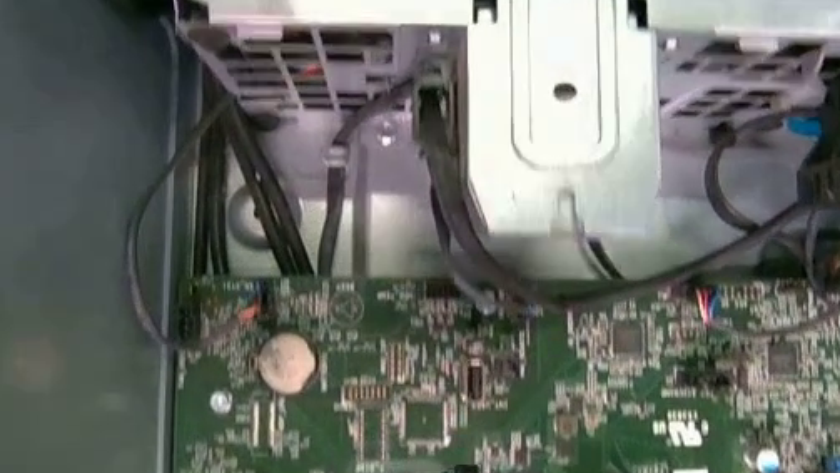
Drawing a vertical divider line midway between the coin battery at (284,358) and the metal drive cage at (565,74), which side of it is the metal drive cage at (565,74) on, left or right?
right
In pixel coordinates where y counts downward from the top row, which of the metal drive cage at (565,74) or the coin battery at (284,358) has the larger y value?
the coin battery
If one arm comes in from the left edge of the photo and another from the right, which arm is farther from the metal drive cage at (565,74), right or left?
left
